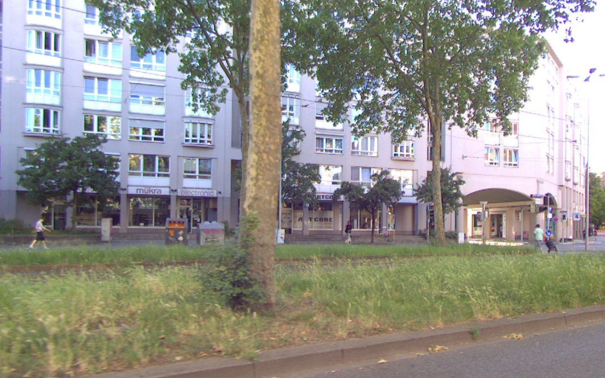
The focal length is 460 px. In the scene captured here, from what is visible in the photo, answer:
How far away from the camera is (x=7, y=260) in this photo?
510 inches

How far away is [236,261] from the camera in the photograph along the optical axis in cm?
586

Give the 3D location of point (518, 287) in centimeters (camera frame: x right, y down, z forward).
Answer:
(367, 161, 770)

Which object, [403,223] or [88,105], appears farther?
[403,223]

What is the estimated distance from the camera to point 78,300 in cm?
611

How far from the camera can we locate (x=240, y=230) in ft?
19.3

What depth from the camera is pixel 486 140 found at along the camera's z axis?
46.7 meters

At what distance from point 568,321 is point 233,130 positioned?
35.8 m

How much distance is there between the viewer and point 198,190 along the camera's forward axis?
3732cm

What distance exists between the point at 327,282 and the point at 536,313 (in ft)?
11.3

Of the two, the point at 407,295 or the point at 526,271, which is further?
the point at 526,271

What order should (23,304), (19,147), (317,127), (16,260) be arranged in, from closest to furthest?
(23,304), (16,260), (19,147), (317,127)

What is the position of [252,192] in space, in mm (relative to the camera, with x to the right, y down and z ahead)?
(-654, 45, 6202)

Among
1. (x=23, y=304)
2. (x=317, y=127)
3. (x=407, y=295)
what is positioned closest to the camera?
(x=23, y=304)

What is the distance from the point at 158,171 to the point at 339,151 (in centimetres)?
1536

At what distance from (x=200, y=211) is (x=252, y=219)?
1356 inches

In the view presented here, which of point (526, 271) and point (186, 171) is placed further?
point (186, 171)

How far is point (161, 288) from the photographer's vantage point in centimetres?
752

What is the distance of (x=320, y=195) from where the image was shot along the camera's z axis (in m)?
40.3

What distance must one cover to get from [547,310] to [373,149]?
35.9 metres

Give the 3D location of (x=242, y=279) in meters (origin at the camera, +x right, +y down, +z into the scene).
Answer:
(-0.77, 1.12, 5.92)

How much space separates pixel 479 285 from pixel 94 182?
2648 centimetres

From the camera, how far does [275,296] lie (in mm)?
7405
